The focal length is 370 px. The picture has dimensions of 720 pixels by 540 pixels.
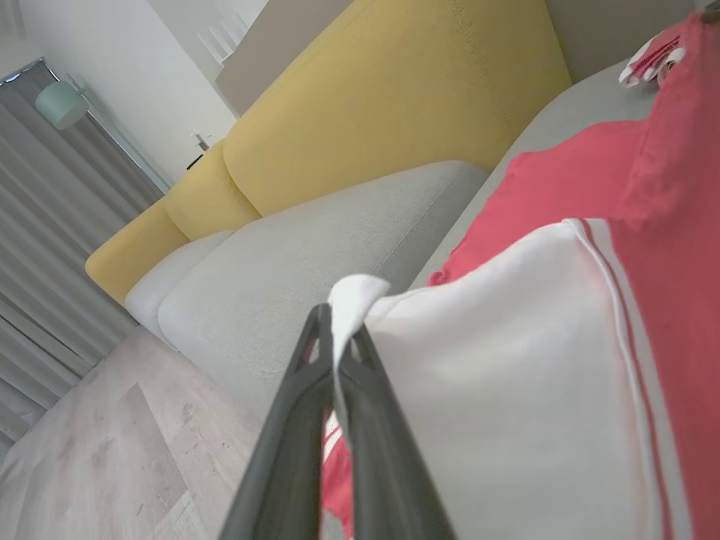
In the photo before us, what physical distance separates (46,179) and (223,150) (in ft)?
7.431

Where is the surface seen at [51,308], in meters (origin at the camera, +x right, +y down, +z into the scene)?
(-2.406, 0.297, 2.619)

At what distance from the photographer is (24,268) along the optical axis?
2.525m

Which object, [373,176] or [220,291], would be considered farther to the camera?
[373,176]

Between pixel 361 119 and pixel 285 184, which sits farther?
pixel 285 184

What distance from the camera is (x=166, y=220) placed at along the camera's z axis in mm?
2365

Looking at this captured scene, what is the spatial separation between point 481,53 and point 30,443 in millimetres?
3168

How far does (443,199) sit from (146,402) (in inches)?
62.94

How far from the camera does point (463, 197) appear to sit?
63.5 cm

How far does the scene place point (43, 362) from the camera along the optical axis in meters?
2.562

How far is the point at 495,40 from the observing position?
2.087ft

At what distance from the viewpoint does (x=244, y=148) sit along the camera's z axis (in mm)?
1260

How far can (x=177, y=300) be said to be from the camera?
1062mm

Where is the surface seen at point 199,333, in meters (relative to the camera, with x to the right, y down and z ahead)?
(-0.351, 0.139, 0.771)

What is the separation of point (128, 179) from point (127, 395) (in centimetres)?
205.6

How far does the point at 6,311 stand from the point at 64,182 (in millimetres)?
1077

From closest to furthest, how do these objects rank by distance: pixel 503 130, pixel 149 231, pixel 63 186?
pixel 503 130 < pixel 149 231 < pixel 63 186

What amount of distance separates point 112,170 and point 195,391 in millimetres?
2514

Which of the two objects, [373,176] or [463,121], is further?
[373,176]

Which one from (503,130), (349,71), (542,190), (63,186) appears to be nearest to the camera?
(542,190)

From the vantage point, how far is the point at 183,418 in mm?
1235

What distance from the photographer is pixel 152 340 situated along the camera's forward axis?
2302 millimetres

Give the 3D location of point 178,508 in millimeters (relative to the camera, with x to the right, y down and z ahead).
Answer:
(-470, 619, 874)
